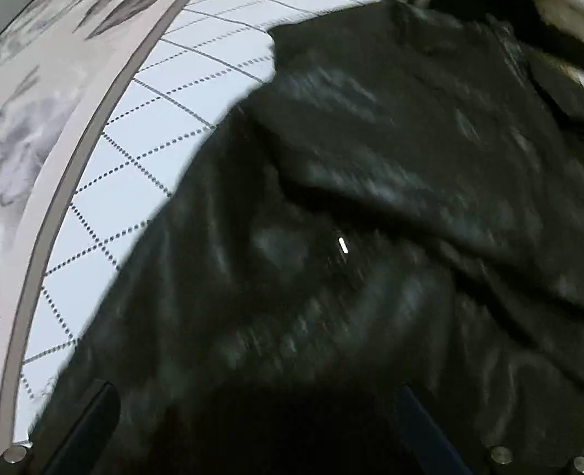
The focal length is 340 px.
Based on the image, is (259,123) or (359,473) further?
(259,123)

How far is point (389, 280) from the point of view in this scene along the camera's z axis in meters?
0.170

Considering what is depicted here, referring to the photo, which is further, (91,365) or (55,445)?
(91,365)

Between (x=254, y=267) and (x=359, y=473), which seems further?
(x=254, y=267)

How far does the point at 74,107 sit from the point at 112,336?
10.57 inches

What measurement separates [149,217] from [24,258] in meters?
0.134

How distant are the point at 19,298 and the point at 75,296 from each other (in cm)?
7.1

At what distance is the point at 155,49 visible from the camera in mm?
303

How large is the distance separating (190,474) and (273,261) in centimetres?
12.4

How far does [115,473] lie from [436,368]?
18.8 centimetres

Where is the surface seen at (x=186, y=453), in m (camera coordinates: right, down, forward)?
(-0.052, 0.111, 0.141)

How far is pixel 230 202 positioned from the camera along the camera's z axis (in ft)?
0.633

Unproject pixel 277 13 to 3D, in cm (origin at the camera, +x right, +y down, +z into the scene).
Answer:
(-0.7, -24.7, 30.9)

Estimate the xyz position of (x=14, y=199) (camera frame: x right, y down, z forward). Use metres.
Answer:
(-0.273, -0.051, 0.252)

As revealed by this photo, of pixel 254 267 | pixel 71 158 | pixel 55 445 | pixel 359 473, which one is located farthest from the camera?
pixel 71 158

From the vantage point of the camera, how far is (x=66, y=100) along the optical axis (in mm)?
300

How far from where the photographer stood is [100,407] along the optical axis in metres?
0.082

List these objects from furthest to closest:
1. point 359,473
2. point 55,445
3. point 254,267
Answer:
point 254,267
point 359,473
point 55,445

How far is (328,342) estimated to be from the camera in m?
0.159

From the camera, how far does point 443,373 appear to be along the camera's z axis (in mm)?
148

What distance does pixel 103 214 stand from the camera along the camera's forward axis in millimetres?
222

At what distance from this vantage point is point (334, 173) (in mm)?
184

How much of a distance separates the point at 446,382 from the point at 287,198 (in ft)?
0.444
